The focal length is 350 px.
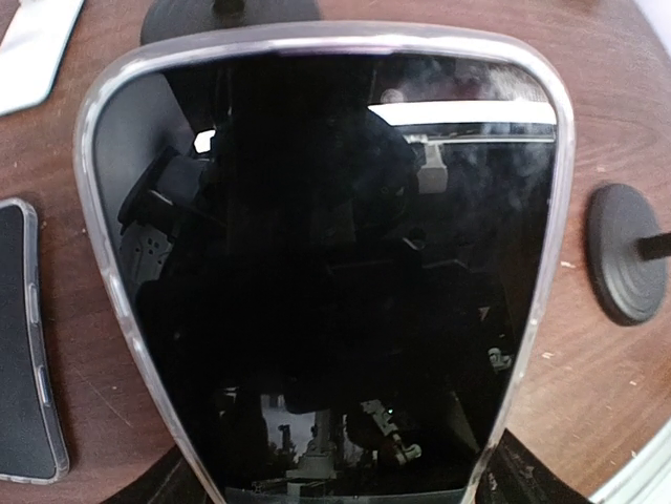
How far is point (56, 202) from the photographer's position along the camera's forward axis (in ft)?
0.474

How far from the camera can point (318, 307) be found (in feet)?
0.202

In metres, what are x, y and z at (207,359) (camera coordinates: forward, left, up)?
(0.063, 0.027, -0.019)

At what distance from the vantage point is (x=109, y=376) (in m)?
0.140

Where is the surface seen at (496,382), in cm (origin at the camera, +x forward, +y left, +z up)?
(6.7, -3.2, -2.5)

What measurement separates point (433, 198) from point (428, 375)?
34 mm

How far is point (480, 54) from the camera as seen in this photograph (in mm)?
46

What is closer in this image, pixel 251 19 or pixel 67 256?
pixel 67 256

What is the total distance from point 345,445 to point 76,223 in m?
0.169

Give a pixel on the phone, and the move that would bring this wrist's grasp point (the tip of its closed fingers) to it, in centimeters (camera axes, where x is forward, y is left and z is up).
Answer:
[336,263], offset (-3.4, 0.3, 5.3)

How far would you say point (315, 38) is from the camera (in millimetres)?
45

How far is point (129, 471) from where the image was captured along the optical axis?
13.4 centimetres

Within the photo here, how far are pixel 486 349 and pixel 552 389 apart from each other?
0.173 metres

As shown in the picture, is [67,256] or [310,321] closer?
[310,321]

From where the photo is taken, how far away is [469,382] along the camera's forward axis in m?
0.067

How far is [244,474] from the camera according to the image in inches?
2.89

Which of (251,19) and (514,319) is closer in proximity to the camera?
(514,319)

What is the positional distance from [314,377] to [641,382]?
0.975ft
